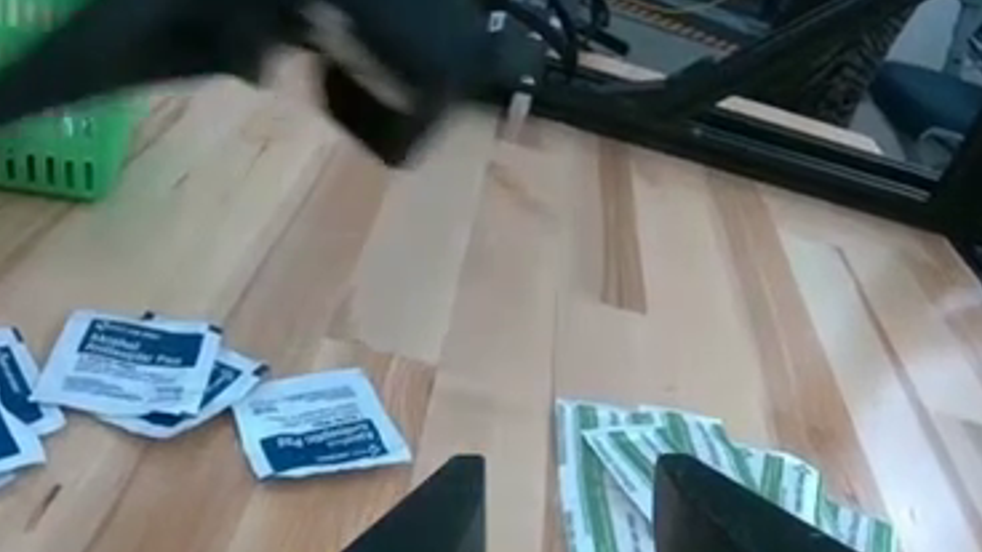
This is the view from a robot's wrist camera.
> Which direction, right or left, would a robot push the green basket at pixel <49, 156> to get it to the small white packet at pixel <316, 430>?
right
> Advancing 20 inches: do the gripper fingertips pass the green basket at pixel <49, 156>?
yes
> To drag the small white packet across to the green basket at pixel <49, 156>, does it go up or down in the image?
up
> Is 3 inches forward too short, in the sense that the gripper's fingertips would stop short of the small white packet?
yes
